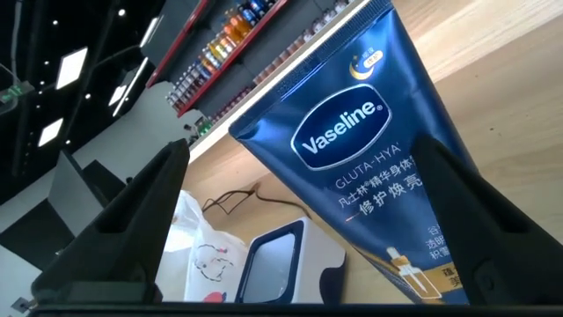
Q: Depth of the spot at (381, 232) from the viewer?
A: Close to 0.143m.
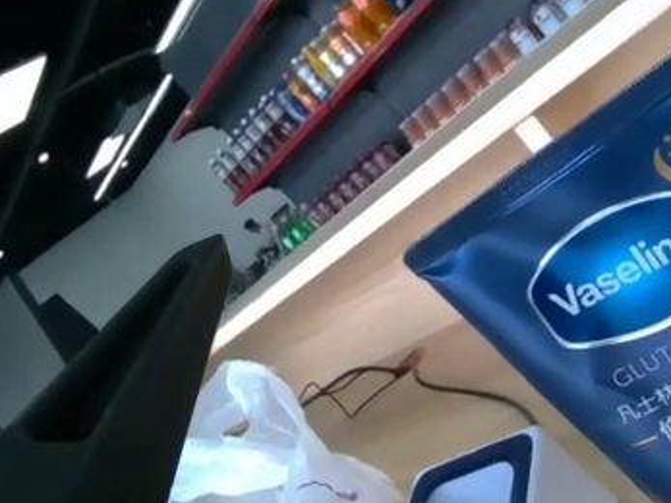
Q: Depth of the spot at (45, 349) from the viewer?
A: Close to 0.736m.
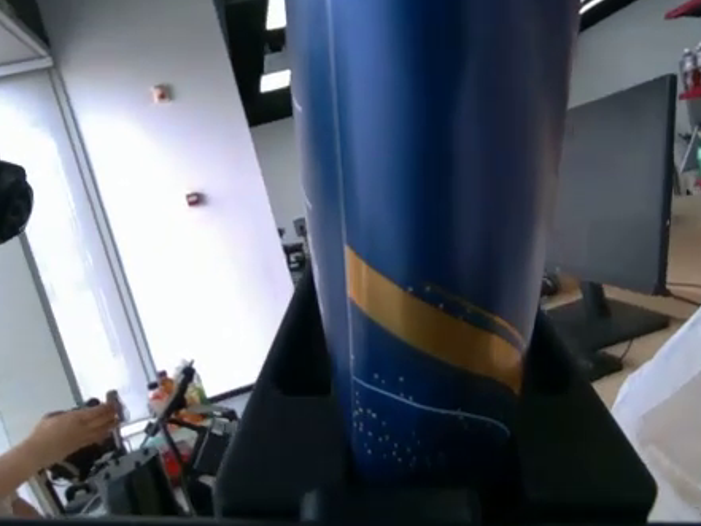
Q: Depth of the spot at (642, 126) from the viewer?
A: Close to 0.667m.
